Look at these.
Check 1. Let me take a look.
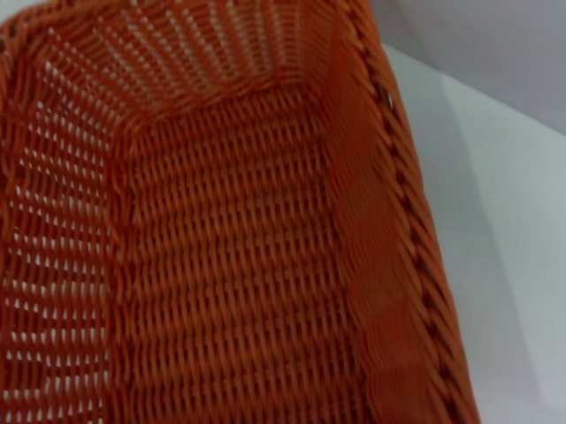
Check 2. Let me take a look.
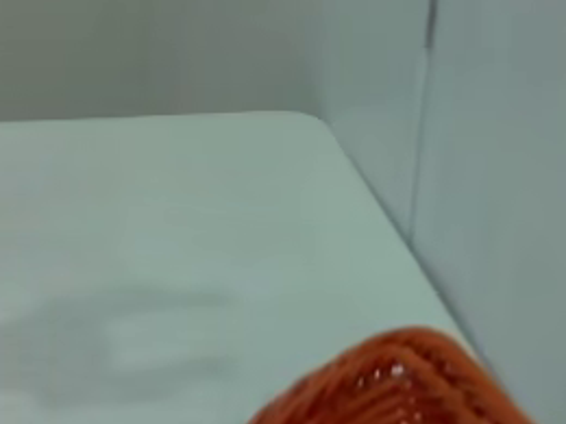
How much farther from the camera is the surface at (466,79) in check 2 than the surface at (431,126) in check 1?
0.286 m
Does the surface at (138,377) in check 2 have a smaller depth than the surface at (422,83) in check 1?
no
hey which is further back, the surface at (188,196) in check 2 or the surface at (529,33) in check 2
the surface at (188,196) in check 2
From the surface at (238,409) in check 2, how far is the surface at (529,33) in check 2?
0.217 m
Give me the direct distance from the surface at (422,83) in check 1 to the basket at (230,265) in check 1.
0.177 m
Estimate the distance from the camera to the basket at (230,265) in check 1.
0.346 m
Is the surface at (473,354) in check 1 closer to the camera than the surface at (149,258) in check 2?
yes
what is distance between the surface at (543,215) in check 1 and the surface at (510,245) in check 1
0.027 m
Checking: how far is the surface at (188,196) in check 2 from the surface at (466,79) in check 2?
0.218 m
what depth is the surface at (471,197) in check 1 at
0.330 m
